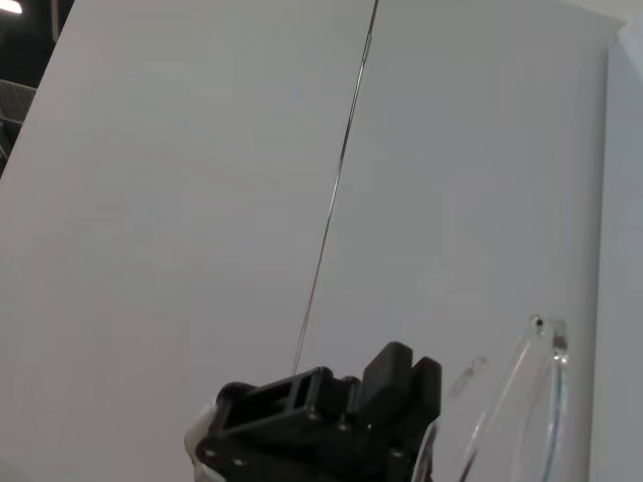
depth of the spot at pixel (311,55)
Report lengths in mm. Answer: Looks like 825mm.
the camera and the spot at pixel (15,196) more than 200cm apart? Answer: No.
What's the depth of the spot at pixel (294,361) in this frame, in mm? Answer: It's about 707mm away.
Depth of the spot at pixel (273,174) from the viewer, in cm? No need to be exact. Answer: Somewhere near 77cm.
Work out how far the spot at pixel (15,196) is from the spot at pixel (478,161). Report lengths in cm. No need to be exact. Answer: Straight line: 57cm.
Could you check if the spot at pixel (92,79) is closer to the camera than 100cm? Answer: Yes.
